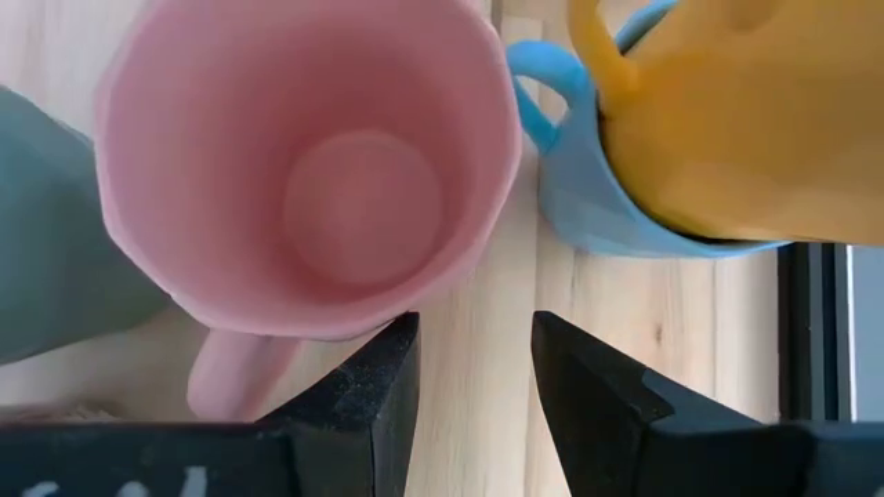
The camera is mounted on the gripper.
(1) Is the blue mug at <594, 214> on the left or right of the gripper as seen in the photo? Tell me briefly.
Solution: I'm going with right.
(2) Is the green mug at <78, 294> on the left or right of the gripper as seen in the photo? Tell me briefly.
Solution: I'm going with left.
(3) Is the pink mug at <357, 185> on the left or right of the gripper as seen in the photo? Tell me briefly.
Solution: I'm going with left.
